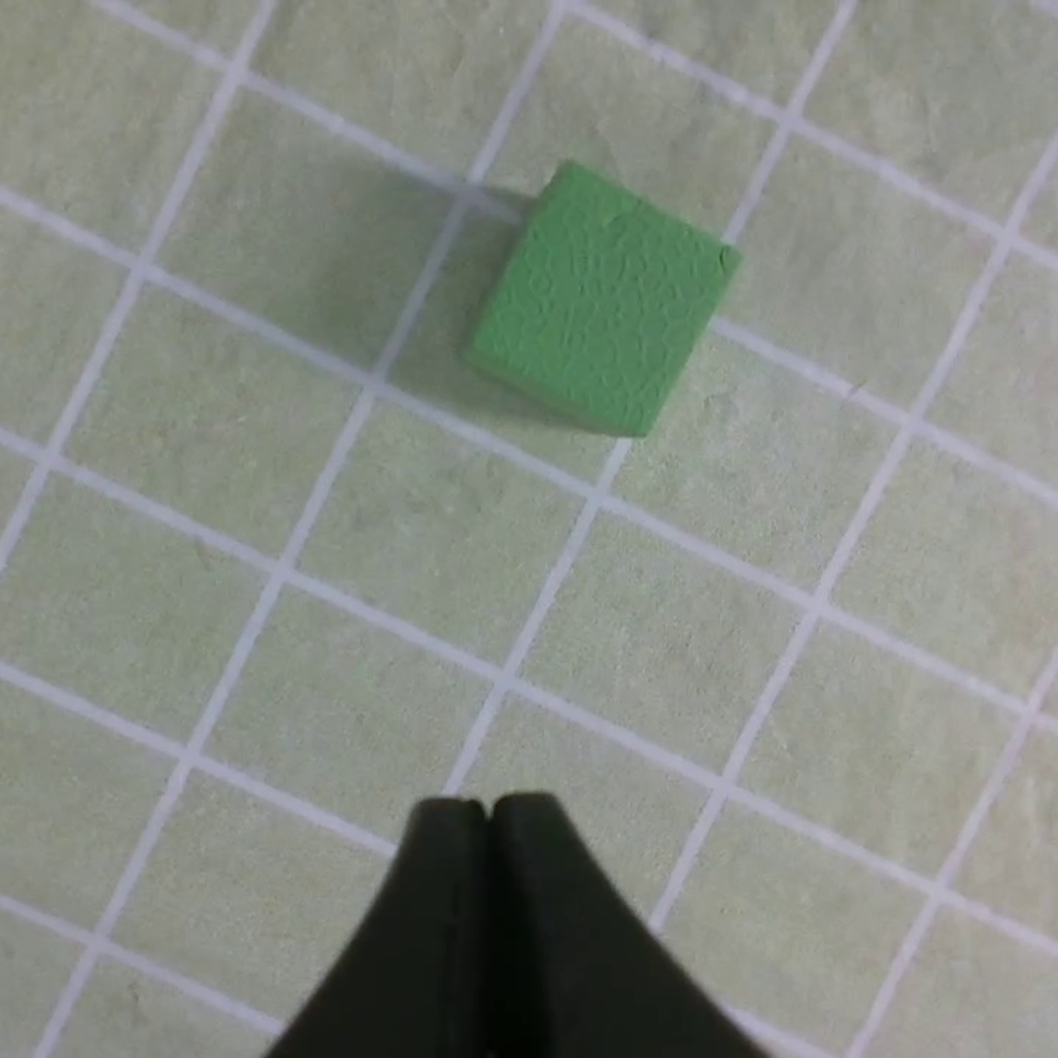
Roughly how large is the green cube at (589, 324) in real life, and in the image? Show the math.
Physical span ≈ 3.7 cm
Endpoints: (547, 404), (653, 206)
Apparent span = √((653 − 547)² + (404 − 206)²) = 225 px
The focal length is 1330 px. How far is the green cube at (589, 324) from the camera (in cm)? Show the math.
Depth = focal length × physical span ÷ apparent span = 1330 × 3.7 ÷ 225 = 21.9 cm
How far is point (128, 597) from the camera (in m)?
0.259
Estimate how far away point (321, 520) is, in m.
0.260
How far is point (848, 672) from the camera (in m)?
0.267
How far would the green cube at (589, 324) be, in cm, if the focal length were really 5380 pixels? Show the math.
Depth = focal length × physical span ÷ apparent span = 5380 × 3.7 ÷ 225 = 88.5 cm
